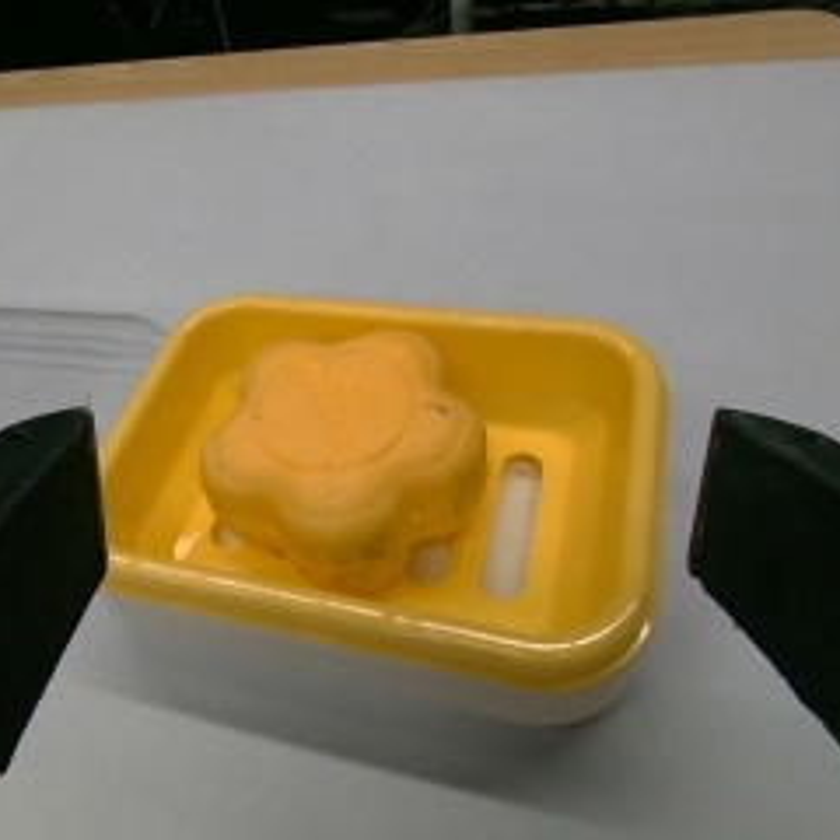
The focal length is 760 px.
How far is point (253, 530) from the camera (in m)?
0.169
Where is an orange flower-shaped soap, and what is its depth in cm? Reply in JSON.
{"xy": [344, 453], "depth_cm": 16.1}
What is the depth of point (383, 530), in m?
0.156
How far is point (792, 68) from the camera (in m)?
0.311
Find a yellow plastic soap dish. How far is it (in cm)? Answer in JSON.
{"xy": [621, 435], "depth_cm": 17.1}
